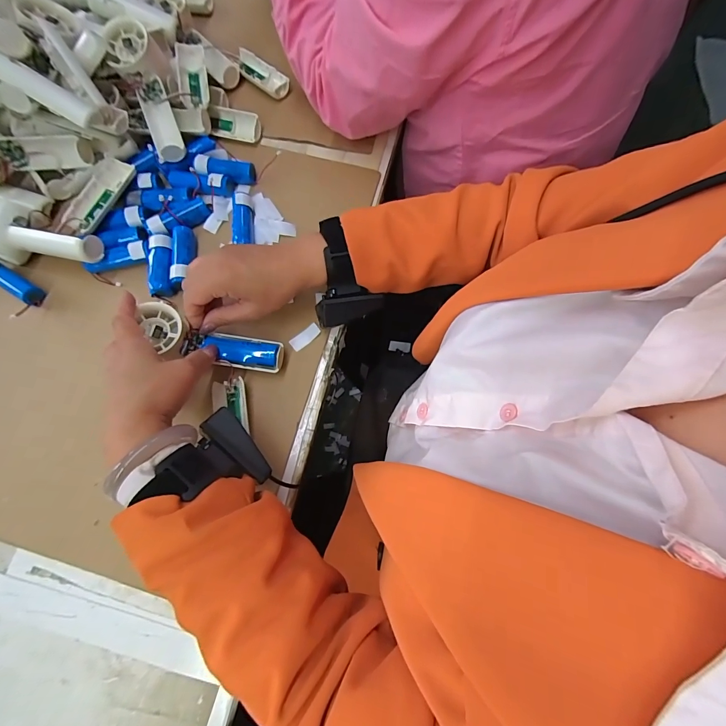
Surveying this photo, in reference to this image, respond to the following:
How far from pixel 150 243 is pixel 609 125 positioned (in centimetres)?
49.2

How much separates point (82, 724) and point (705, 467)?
474 mm

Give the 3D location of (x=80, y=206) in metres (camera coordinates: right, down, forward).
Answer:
(-0.315, -0.175, 0.394)

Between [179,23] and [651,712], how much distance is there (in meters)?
0.72

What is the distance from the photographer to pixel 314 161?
0.45 metres

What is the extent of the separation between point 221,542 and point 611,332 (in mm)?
253

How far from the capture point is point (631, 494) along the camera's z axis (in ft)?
0.46

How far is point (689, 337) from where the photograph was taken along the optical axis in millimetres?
139

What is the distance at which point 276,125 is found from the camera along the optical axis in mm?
461

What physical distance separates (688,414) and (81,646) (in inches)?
18.69

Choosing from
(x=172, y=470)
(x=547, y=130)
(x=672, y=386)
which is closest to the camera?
(x=672, y=386)

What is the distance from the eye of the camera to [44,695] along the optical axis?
0.30 m

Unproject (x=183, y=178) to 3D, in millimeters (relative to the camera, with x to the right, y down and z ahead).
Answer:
(-215, -221, 423)

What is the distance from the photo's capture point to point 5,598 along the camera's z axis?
1.056 ft

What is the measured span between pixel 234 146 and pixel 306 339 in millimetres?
284

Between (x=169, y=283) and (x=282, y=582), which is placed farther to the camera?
(x=169, y=283)

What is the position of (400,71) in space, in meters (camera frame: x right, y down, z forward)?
(0.032, -0.252, 0.306)

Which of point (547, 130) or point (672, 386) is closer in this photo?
point (672, 386)

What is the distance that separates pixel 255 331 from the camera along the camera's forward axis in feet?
1.23

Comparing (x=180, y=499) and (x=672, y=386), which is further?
(x=180, y=499)

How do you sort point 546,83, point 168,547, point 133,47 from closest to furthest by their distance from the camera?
point 168,547 → point 546,83 → point 133,47

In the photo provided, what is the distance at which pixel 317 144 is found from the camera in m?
0.46

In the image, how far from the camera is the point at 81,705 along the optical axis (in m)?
0.30
